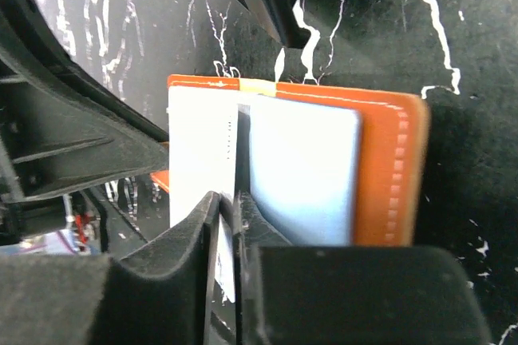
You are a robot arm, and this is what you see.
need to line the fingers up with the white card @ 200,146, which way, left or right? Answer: Going by the photo, left.
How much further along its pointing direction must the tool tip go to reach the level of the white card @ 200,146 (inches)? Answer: 0.9 in ahead.
